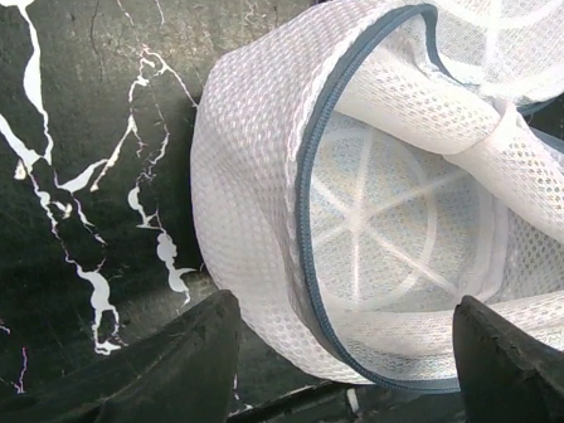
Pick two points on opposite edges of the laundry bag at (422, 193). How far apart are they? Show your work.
True size ~ 13.8 cm
Endpoints: (277, 350), (507, 102)
Size in pixels = sqrt((507 - 277)**2 + (350 - 102)**2) = 338 px
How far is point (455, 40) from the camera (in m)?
0.249
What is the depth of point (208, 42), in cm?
24.2
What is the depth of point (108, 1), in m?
0.224
